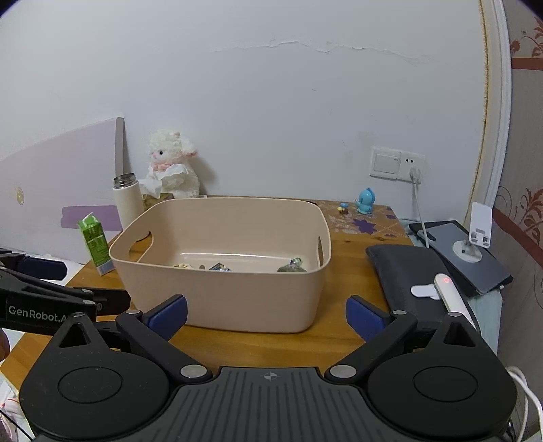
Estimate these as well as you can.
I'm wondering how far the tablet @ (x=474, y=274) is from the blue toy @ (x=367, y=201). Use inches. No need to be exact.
Approx. 14 inches.
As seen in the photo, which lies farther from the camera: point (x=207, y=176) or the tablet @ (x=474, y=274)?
Point (x=207, y=176).
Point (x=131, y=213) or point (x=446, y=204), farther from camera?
Point (x=446, y=204).
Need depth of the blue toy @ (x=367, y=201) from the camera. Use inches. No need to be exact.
Approx. 25 inches.
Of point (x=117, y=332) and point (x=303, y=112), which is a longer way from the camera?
Point (x=303, y=112).
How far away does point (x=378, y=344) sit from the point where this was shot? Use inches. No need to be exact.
Approx. 3 inches.
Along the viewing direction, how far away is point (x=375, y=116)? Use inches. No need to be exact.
Approx. 24 inches.
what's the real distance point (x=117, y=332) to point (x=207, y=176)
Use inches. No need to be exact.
Approx. 29 inches.
